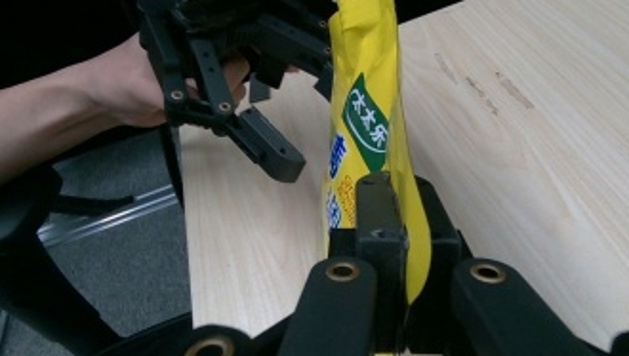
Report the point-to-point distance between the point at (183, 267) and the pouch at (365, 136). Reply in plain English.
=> The Euclidean distance from the point at (183, 267) to the pouch at (365, 136) measures 109 cm.
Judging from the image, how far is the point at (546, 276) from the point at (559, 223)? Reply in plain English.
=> A string stretched from the point at (546, 276) to the point at (559, 223) would measure 4 cm.
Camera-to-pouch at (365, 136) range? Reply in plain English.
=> The depth at the pouch at (365, 136) is 12 cm.
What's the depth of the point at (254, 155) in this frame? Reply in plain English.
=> The depth of the point at (254, 155) is 21 cm.
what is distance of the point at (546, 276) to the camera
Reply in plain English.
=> Relative to the camera, the point at (546, 276) sits at a depth of 24 cm.
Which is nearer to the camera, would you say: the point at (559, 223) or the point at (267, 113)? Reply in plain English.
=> Of the point at (559, 223) and the point at (267, 113), the camera is closer to the point at (559, 223).
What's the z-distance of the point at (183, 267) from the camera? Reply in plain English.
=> In this image, the depth of the point at (183, 267) is roughly 112 cm.
